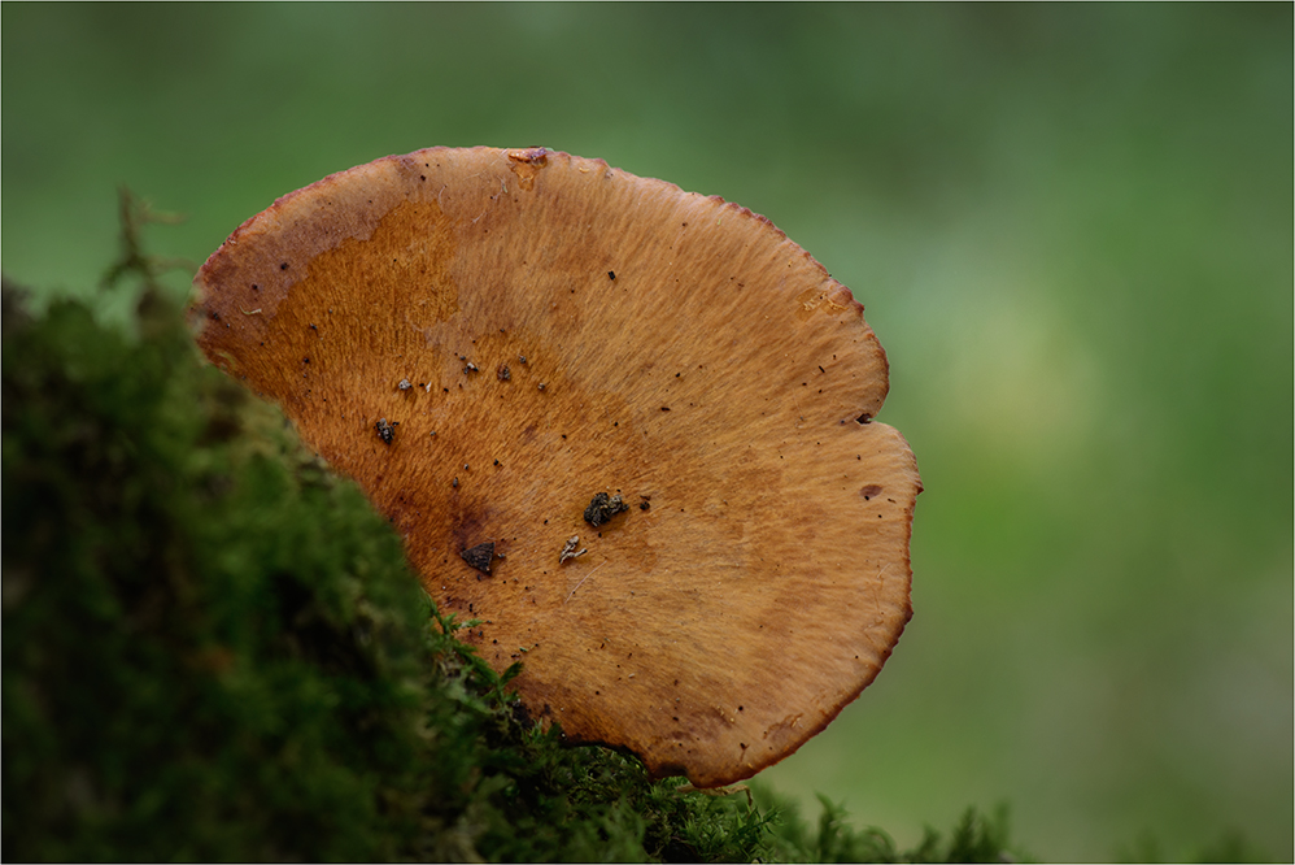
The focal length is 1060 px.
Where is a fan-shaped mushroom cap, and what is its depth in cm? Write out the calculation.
Position in the image: (579, 403)
Edge pixels: (288, 195), (880, 663)
Size in pixels = sqrt((880 - 288)^2 + (663 - 195)^2) = 755 px
Physical size ≈ 7.2 cm
Depth = focal length * physical size / size in pixels = 1060 * 7.2 / 755 = 10.1 cm
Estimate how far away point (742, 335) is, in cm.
10.2
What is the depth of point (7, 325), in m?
0.070
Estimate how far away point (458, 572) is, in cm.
9.9
